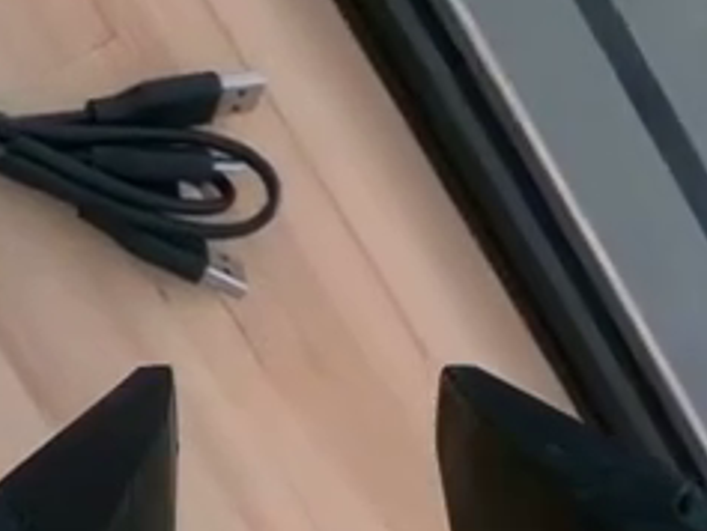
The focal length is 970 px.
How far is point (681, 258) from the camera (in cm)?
150.4
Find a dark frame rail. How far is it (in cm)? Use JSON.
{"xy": [442, 82], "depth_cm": 26.5}
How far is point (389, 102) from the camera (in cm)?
27.5
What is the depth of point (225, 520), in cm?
23.8
